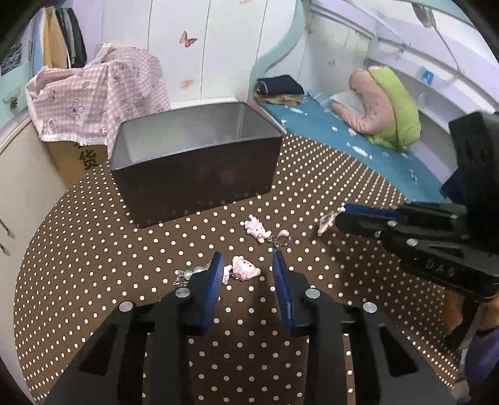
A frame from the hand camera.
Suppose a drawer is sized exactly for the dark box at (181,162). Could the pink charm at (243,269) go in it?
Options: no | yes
yes
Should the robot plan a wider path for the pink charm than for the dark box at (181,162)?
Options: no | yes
no
